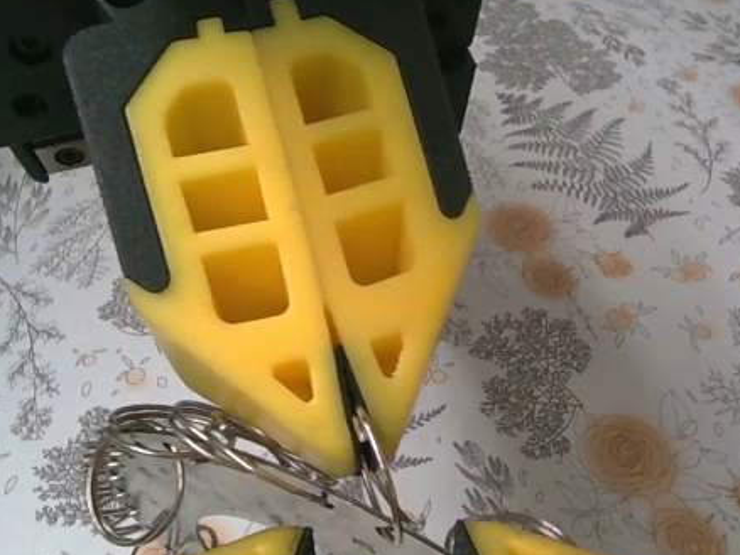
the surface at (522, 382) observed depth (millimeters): 313
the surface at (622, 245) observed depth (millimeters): 375
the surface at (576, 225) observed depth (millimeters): 386
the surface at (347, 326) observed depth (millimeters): 91
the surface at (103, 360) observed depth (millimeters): 318
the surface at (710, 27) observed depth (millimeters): 548
